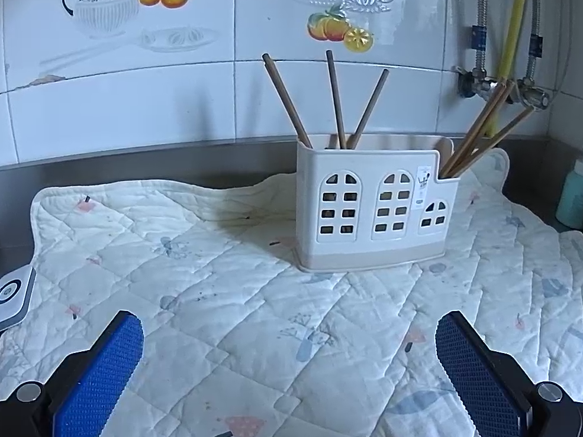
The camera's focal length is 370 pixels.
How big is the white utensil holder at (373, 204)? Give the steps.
True span ≈ 15.4 cm
Edge pixels: (377, 134), (377, 266)
Span in the image = 266 - 134 = 132 px
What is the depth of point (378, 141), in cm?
41.3
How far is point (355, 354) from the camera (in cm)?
29.6
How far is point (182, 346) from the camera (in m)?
0.296
